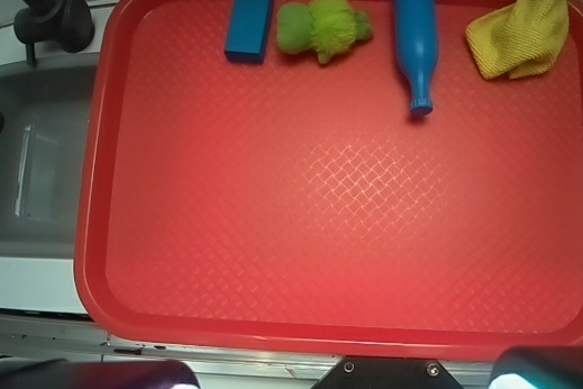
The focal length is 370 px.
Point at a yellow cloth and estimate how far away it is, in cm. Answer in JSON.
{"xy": [522, 35], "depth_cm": 25.5}
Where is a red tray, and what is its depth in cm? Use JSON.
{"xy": [330, 336], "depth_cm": 26.3}
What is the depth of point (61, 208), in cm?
28.8
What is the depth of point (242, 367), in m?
0.274
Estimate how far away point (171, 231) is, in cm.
28.1
